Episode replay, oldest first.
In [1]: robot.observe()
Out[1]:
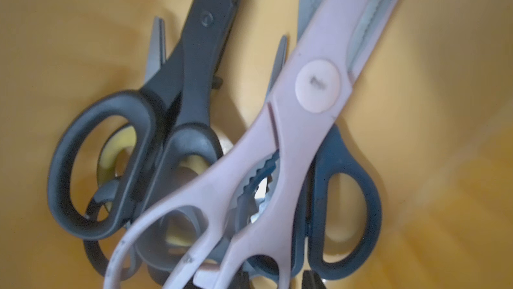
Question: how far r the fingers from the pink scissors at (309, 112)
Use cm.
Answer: The Euclidean distance from the gripper fingertips to the pink scissors at (309, 112) is 6.7 centimeters.

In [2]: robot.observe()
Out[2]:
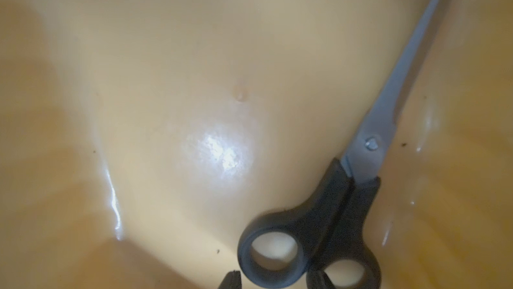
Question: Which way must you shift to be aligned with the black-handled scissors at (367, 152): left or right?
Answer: Compared with the jaws, the black-handled scissors at (367, 152) is off to the right.

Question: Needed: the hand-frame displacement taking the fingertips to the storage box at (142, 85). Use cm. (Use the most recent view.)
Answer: Reaching the storage box at (142, 85) means the fingers travel 5.6 centimeters to the left, 7.1 centimeters up and 2.7 centimeters forward.

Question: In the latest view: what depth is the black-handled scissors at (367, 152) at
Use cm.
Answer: The estimated depth of the black-handled scissors at (367, 152) from the camera is 8.9 centimeters.

